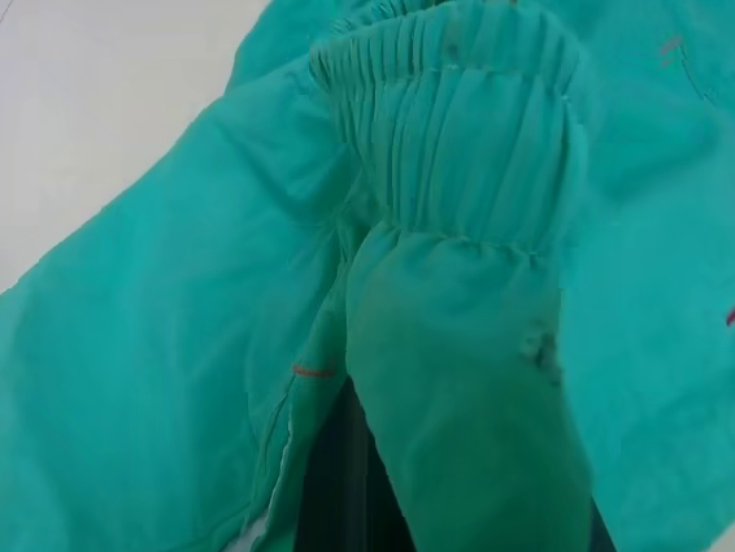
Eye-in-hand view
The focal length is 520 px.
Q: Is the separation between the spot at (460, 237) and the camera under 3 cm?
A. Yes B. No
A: B. No
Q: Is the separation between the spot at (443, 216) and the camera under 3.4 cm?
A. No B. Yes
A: A. No
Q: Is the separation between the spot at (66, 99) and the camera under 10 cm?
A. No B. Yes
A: A. No
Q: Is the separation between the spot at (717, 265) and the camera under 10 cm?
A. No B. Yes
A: A. No
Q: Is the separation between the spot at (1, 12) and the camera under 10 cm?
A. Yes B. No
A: B. No
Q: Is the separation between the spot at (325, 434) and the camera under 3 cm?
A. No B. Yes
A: A. No
